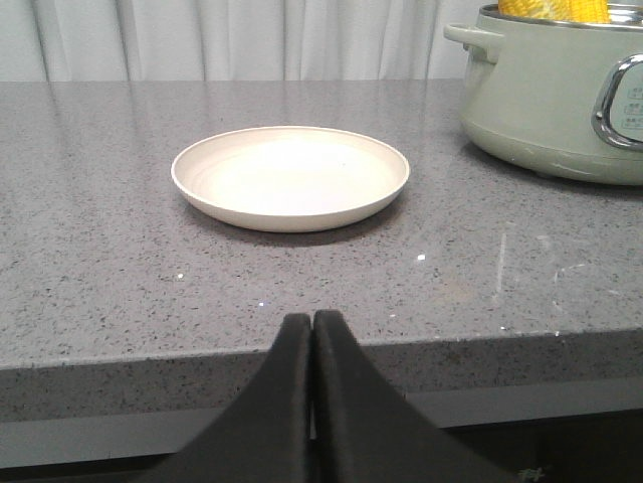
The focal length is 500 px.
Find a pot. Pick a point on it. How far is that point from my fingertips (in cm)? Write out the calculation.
Where the fingertips would meet: at (311, 346), depth ≈ 12.0 cm
Pot: at (553, 106), depth ≈ 40.7 cm
Forward = object depth - fingertip depth = 40.7 - 12.0 = 28.7 cm
Right of the fingertips ≈ 19.5 cm
Down from the fingertips ≈ -12.3 cm
Distance = √(forward² + right² + down²) = √(28.7² + 19.5² + (-12.3)²) = 36.8 cm
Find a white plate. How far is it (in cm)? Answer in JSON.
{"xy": [277, 178], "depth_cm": 43.9}
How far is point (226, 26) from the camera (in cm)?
78.5
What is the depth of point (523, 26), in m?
0.410
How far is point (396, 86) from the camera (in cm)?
80.6
